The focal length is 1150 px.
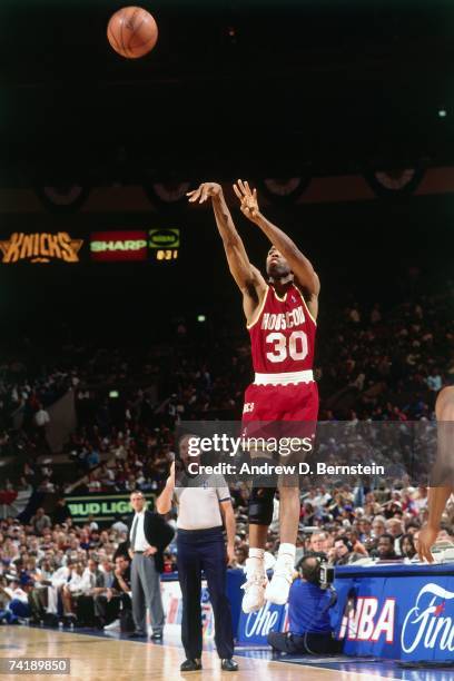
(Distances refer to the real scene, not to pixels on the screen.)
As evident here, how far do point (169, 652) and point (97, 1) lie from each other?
468 inches

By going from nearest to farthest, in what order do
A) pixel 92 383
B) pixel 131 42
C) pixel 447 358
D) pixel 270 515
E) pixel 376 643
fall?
pixel 270 515
pixel 131 42
pixel 376 643
pixel 447 358
pixel 92 383

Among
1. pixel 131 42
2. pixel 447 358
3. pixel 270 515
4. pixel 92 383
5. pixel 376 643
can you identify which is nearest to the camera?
pixel 270 515

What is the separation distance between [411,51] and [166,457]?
27.8ft

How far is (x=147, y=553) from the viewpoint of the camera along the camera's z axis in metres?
13.2

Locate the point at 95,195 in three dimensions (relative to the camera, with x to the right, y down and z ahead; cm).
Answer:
(-323, -355, 2817)

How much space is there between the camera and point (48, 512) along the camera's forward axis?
22.8 metres

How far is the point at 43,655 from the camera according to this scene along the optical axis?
37.2ft

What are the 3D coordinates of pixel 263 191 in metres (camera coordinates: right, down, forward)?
(0.76, -3.11, 24.09)

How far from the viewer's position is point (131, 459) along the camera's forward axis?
23.2 metres

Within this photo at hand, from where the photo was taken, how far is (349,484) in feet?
26.0

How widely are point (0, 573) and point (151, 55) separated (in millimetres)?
9826

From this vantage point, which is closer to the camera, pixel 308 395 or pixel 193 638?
pixel 308 395

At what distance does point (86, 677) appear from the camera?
9625mm

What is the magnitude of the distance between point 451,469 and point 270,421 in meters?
1.74

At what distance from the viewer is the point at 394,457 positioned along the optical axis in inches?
319

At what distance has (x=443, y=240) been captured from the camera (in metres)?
28.9

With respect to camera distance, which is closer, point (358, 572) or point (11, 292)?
point (358, 572)

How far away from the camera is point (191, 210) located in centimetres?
2730

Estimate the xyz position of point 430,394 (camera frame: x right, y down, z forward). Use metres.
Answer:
(3.79, 1.01, 21.48)

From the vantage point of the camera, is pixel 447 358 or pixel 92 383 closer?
pixel 447 358

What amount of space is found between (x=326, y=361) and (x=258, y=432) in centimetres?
1762

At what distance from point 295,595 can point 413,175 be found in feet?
45.5
